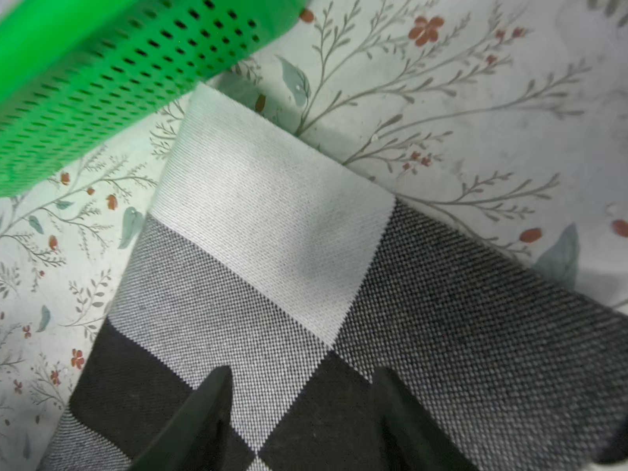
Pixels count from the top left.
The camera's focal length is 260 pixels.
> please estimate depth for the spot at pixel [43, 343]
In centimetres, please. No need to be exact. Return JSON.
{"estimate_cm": 23}
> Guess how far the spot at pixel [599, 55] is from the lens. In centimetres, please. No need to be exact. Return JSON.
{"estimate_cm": 12}
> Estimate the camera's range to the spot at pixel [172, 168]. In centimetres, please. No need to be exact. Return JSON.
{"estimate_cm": 15}
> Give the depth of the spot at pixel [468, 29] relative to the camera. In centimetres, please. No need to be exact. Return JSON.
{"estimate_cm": 13}
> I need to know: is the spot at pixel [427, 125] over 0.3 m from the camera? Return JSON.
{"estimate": false}
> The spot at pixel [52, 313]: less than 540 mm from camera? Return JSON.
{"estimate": true}
